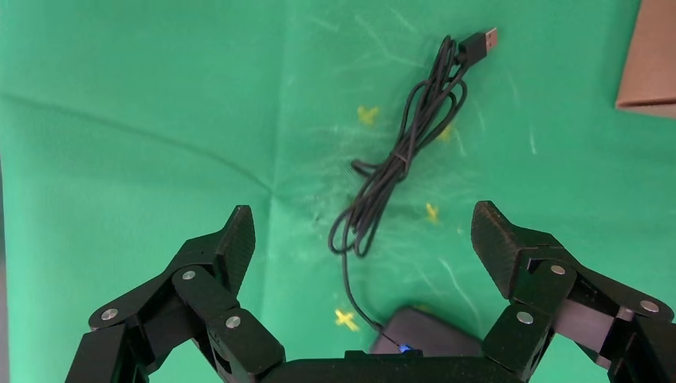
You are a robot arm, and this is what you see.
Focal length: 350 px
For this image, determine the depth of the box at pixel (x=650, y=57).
9.6 in

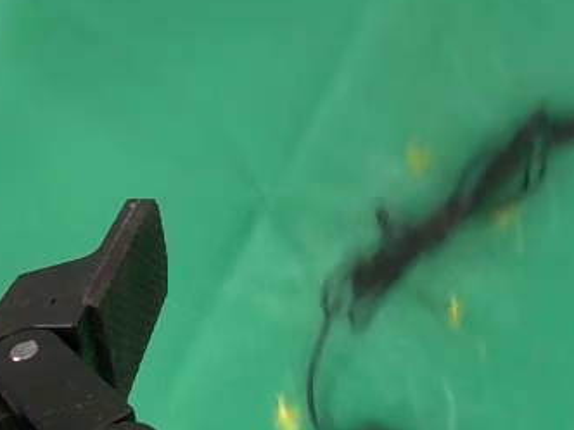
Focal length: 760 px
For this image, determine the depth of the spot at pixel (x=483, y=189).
15.2 in

